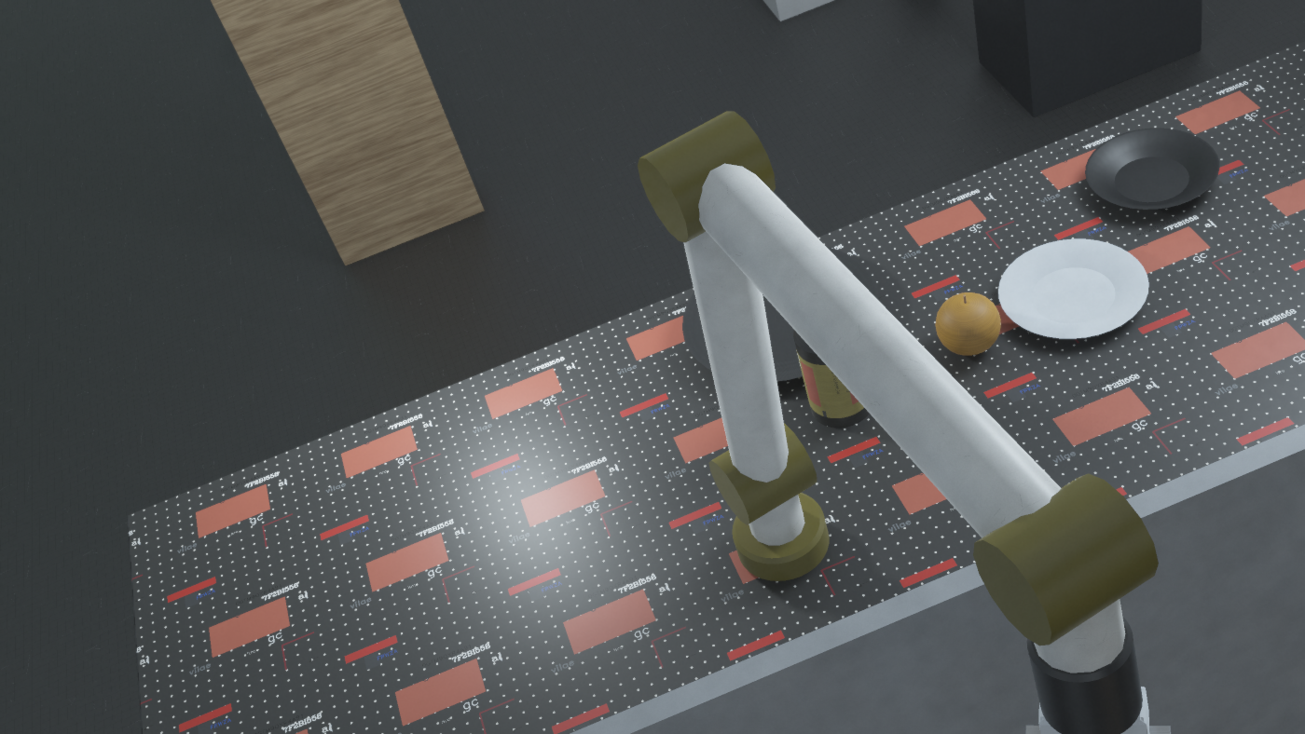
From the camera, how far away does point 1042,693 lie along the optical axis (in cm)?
91.0

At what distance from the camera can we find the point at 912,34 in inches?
138.03

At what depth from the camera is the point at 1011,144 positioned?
3.142 meters

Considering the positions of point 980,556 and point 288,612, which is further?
point 288,612

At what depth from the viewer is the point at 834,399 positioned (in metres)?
1.533

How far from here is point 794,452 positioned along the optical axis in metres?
1.368

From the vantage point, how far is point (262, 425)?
3083mm

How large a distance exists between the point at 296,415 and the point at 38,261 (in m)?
1.076

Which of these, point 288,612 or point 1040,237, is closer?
point 288,612

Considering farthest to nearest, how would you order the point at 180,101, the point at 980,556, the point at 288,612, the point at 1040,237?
the point at 180,101
the point at 1040,237
the point at 288,612
the point at 980,556

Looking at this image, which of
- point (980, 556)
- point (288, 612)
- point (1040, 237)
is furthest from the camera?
point (1040, 237)

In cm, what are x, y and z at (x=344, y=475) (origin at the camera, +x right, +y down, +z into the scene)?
(-34.6, 12.2, 169.0)

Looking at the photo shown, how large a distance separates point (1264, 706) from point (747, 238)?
0.692 m

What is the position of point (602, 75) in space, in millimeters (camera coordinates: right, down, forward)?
(-123, -716, 3696)

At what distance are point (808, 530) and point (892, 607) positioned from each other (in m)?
0.345

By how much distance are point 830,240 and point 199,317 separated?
2037 millimetres

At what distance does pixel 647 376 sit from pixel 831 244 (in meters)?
0.279

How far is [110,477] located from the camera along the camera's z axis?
121.30 inches

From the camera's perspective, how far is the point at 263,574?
1.612 meters

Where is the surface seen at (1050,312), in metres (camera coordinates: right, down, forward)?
(0.424, -0.058, 1.602)

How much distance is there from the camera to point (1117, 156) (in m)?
1.741

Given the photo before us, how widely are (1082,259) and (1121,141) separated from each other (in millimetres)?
196

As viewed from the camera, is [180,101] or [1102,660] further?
[180,101]
